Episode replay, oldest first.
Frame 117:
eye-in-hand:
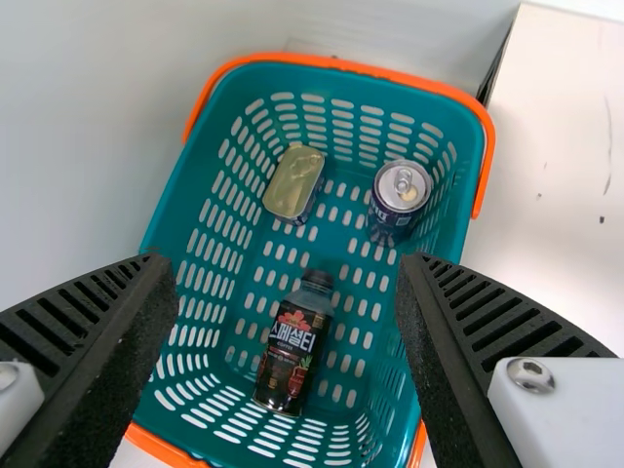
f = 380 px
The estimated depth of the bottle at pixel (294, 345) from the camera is 0.418 m.
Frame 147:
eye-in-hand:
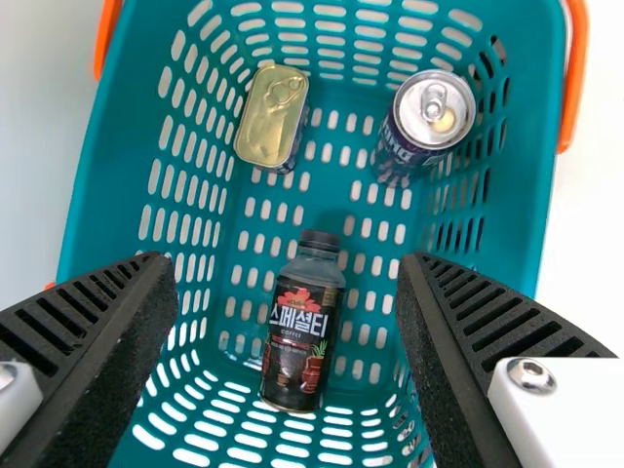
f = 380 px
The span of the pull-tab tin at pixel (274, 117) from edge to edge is 0.059 m.
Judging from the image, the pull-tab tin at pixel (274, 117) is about 0.102 m long.
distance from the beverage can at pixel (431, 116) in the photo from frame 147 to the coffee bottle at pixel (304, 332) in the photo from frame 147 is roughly 0.203 m
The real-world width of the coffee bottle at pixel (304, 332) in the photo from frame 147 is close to 0.060 m.
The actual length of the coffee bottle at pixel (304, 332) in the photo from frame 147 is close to 0.162 m.
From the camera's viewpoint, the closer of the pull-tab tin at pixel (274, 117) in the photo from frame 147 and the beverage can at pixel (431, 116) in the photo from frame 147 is the beverage can.
